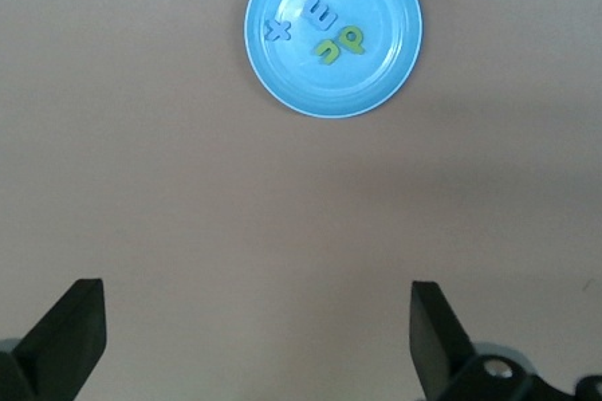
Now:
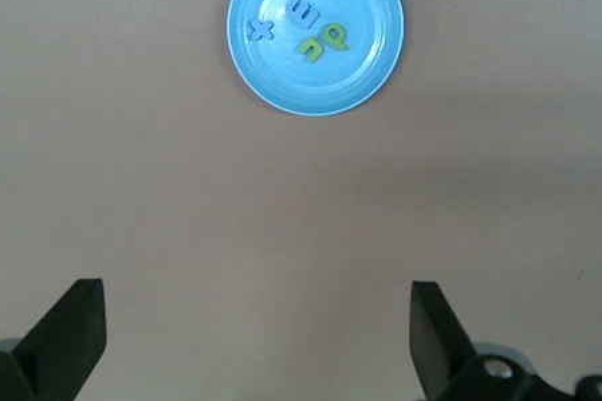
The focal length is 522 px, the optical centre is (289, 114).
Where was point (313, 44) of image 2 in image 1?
[329, 46]
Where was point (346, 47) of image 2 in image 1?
[363, 50]
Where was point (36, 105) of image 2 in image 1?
[49, 97]
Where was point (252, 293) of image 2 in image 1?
[259, 292]
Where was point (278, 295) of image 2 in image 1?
[285, 296]
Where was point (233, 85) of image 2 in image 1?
[248, 84]
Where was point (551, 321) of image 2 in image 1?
[556, 330]
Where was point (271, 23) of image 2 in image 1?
[288, 24]
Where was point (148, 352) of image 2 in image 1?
[152, 348]
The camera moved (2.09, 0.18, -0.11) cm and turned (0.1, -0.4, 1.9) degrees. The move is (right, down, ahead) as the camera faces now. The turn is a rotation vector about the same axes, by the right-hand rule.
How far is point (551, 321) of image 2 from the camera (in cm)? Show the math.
Match in image 1: (556, 330)
Lens distortion: small
Without the rotation = (556, 330) rotated by (-0.1, 0.4, -1.9) degrees = (568, 323)
Shift in x = 568 - 551 = 17 px
Pixels from centre = 568 - 289 = 279 px
Depth = (focal length * move right - pixels from centre * move ahead) / shift = (522 * 2.09 - 279 * (-0.11)) / 17 = (1090.98 - (-30.69)) / 17 = 1121.67 / 17 = 66.0 cm
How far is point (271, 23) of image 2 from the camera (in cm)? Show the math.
Match in image 1: (288, 24)
Lens distortion: small
Without the rotation = (288, 24) rotated by (-0.1, 0.4, -1.9) degrees = (289, 25)
Shift in x = 289 - 271 = 18 px
Pixels from centre = 289 - 289 = 0 px
Depth = (focal length * move right - pixels from centre * move ahead) / shift = (522 * 2.09 - 0 * (-0.11)) / 18 = (1090.98 - 0) / 18 = 1090.98 / 18 = 60.6 cm
